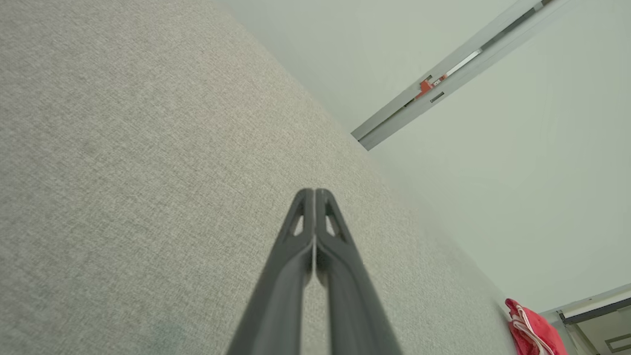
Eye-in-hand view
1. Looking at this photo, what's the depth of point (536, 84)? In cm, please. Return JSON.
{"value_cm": 68.3}
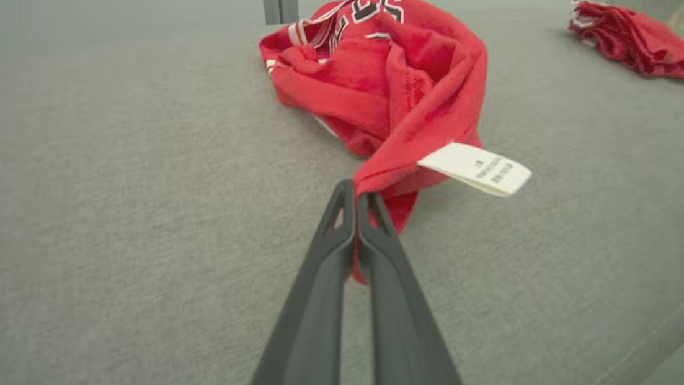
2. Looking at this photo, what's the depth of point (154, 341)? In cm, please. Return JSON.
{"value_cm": 15.3}
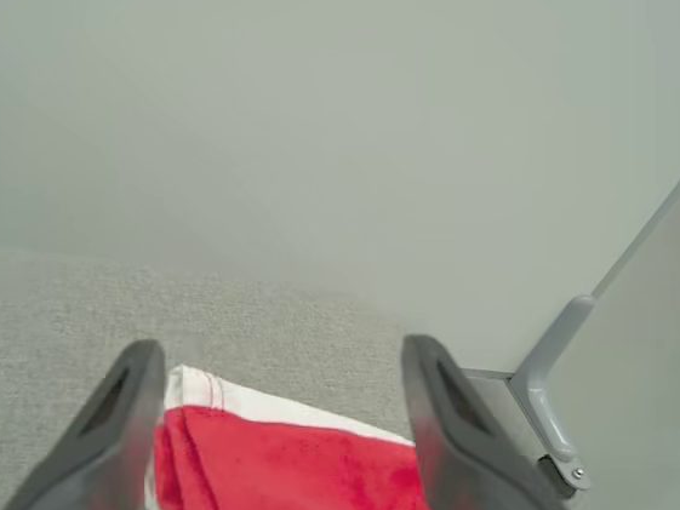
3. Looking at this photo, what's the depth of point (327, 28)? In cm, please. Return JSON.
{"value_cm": 58.9}
